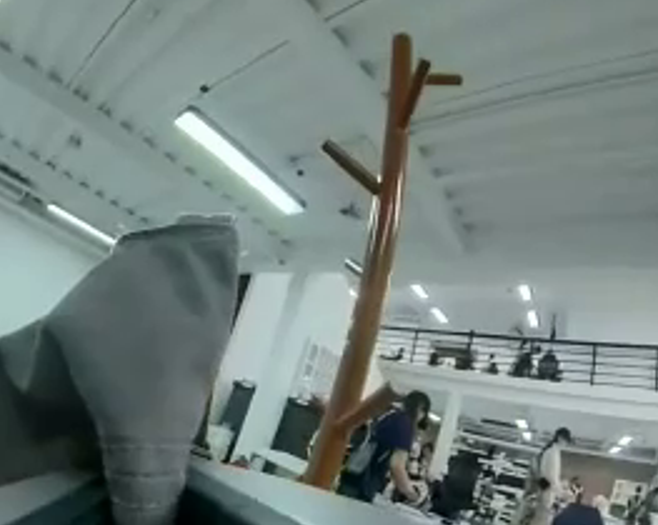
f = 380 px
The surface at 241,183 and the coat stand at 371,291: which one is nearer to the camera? coat stand at 371,291
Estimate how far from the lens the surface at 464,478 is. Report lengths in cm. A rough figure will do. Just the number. 548
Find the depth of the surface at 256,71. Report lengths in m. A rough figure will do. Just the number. 2.18
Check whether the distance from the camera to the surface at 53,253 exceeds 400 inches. no
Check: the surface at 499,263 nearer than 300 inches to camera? yes
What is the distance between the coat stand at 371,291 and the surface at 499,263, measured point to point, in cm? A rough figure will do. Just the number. 309
